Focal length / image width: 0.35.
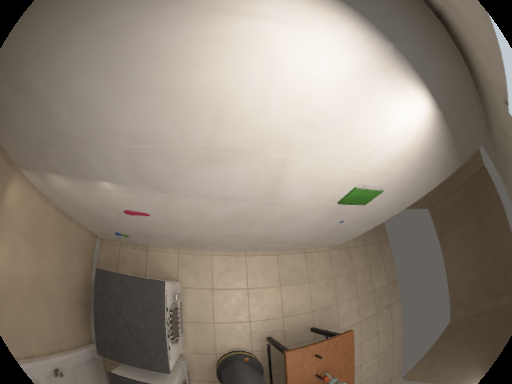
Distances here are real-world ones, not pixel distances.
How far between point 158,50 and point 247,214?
42.93 inches

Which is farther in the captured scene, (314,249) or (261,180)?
(314,249)

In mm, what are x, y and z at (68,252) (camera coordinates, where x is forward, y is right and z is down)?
(1091, -2116, 683)

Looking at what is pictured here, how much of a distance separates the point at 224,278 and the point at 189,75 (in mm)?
2201

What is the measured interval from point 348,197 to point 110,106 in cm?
137.0

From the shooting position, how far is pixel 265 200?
1.076 meters

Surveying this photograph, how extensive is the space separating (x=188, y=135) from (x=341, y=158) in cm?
68.0

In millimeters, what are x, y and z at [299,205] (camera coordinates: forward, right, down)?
(1174, 295, 92)

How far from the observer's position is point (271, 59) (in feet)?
1.262

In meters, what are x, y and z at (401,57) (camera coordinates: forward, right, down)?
(0.310, 0.472, -0.436)

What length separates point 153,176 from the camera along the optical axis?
0.785 meters

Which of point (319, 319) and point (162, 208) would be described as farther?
point (319, 319)

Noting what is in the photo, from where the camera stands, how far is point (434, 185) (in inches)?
43.28

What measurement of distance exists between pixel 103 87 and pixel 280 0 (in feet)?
1.887

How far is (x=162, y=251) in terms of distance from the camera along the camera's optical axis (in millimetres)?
2028

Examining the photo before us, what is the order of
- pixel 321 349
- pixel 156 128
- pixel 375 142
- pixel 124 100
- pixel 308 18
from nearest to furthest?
pixel 308 18, pixel 124 100, pixel 156 128, pixel 375 142, pixel 321 349

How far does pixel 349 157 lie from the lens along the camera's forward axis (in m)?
0.760

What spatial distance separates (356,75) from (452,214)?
6607 millimetres

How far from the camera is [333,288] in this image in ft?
7.378

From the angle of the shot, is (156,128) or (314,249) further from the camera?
(314,249)

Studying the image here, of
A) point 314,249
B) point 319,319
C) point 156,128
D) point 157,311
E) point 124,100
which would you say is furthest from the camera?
point 314,249

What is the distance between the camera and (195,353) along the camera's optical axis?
1.429 meters

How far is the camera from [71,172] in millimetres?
642
